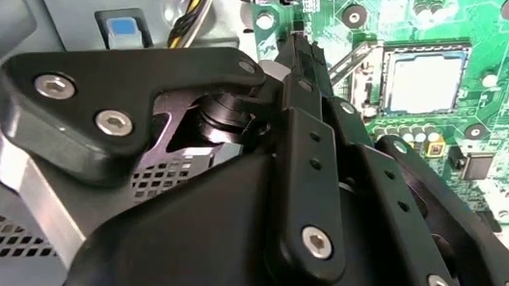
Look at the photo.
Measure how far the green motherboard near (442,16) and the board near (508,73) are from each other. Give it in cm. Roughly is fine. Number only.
5
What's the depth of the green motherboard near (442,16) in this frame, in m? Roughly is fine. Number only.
0.18
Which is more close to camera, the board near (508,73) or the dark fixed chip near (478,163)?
board
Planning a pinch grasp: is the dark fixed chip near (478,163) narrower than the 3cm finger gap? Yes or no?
yes
